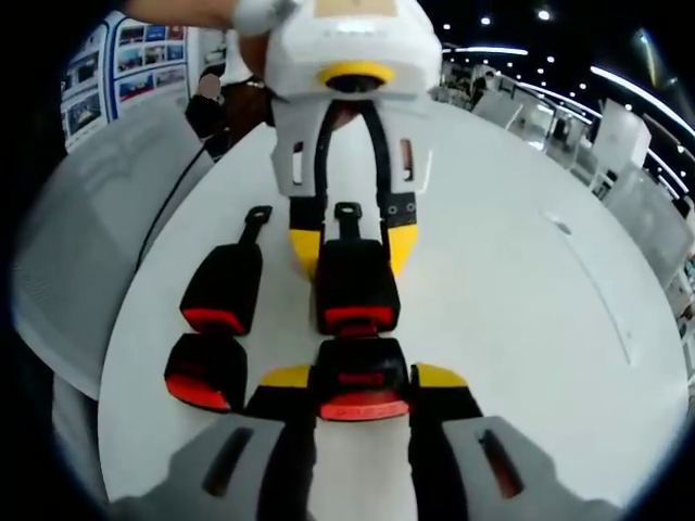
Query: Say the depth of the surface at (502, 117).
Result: 100.7 cm
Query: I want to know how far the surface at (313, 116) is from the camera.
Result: 10.7 cm
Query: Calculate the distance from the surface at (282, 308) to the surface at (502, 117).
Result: 162.0 cm
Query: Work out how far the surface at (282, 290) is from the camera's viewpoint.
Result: 17.2 cm
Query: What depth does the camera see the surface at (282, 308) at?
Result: 16.1 cm
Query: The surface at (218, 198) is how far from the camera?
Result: 26.2 cm
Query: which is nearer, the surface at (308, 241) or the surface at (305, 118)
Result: The surface at (305, 118)
